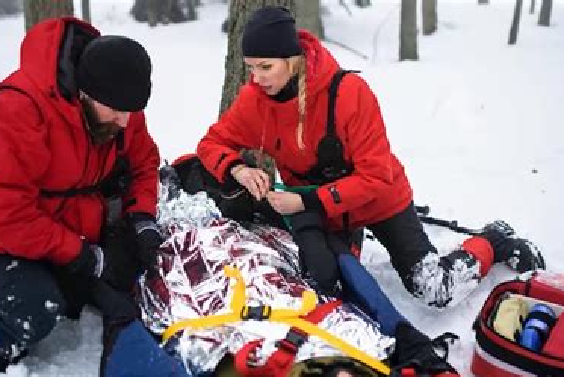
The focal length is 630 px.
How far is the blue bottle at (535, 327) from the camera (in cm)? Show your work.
Endpoints: (548, 305), (526, 347)
Real size ≈ 22.8 cm
Apparent size = √((548 - 526)² + (347 - 305)²) = 47 px
Distance = focal length · real size / apparent size = 630 · 22.8 / 47 = 305.6 cm
